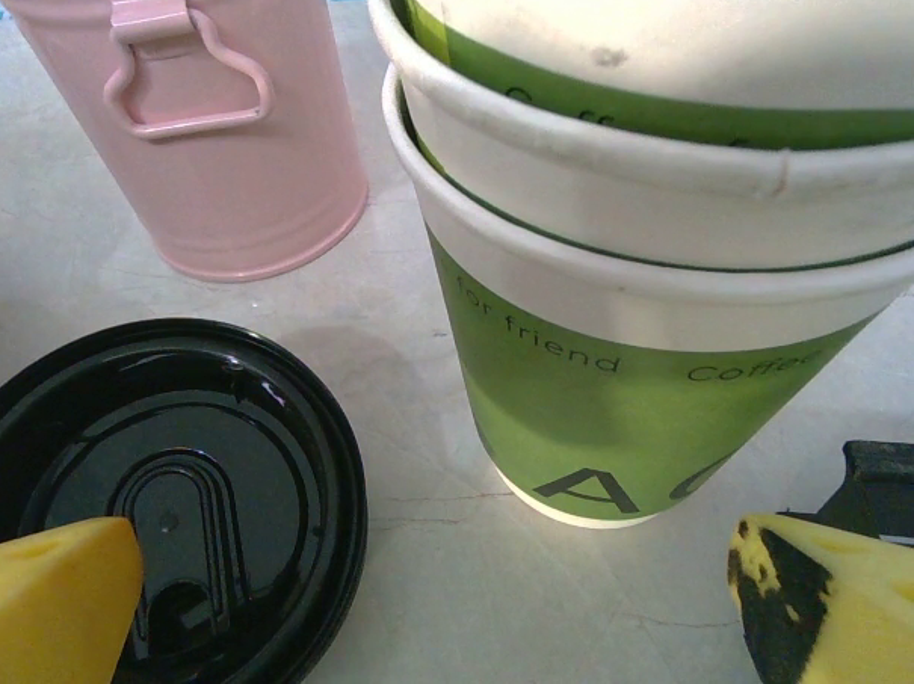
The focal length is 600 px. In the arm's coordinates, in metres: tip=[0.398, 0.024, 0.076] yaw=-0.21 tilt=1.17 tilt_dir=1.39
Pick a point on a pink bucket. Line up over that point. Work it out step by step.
Pink bucket: at (194, 68)
Spot straight below the gripper: (453, 644)
Gap right in the image: about -0.061 m
Gap up in the image: about 0.121 m
Image right, in the arm's axes = (cos(yaw), sin(yaw)) = (cos(-0.21), sin(-0.21)) = (0.978, -0.208)
Image up, in the arm's axes = (-sin(yaw), cos(yaw)) = (0.208, 0.978)
Move = gap right * image right + gap up * image up = -0.061 * (0.978, -0.208) + 0.121 * (0.208, 0.978) = (-0.034, 0.131) m
New position = tip + move = (0.398, 0.024) + (-0.034, 0.131) = (0.364, 0.155) m
Length of the move = sqrt((-0.034)^2 + 0.131^2) = 0.135 m
Lined up already (within 0.02 m)? 0.135 >= 0.02, so no
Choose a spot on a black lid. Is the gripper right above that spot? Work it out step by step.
Black lid: at (186, 428)
Spot straight below the gripper: (453, 644)
Gap right in the image: about -0.065 m
Gap up in the image: about 0.044 m
Image right, in the arm's axes = (cos(yaw), sin(yaw)) = (cos(-0.21), sin(-0.21)) = (0.978, -0.208)
Image up, in the arm's axes = (-sin(yaw), cos(yaw)) = (0.208, 0.978)
Move = gap right * image right + gap up * image up = -0.065 * (0.978, -0.208) + 0.044 * (0.208, 0.978) = (-0.054, 0.057) m
New position = tip + move = (0.398, 0.024) + (-0.054, 0.057) = (0.344, 0.081) m
Length of the move = sqrt((-0.054)^2 + 0.057^2) = 0.079 m
Lined up (within 0.02 m)? 0.079 >= 0.02, so no
